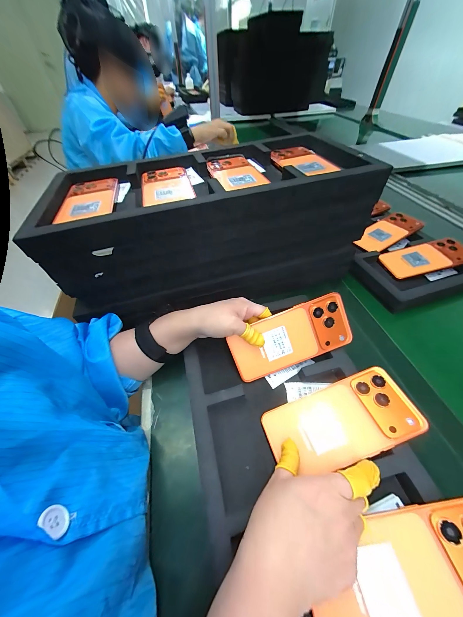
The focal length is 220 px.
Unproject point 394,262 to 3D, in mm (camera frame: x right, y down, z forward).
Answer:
(337, -95, 448)

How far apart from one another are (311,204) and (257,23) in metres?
1.598

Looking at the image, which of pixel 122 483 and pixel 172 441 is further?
pixel 172 441

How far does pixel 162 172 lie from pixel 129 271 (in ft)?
0.643

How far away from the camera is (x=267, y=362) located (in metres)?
0.297

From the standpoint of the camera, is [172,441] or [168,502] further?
[172,441]

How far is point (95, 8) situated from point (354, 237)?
3.122ft

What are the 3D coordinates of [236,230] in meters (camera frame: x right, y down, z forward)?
(0.007, -0.109, 0.303)

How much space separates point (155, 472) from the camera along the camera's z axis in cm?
25.9

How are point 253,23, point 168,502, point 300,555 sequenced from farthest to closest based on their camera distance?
point 253,23
point 168,502
point 300,555

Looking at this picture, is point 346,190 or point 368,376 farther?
point 346,190

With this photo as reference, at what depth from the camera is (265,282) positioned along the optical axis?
1.261ft

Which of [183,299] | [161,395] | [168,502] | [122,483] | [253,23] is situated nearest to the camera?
[122,483]

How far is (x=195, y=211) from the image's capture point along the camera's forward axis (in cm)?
27.0

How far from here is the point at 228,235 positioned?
1.003ft

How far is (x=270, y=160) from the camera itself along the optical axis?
0.388m

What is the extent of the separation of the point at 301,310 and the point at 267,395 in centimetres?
12.4

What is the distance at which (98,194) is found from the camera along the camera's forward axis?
336 mm

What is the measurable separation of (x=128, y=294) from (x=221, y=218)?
0.583ft

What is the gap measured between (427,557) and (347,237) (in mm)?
395

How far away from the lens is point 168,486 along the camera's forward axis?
0.250 meters

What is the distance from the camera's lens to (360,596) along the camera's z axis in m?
0.172

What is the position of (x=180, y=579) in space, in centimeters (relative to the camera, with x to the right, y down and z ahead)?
(-4.7, 25.2, 20.1)
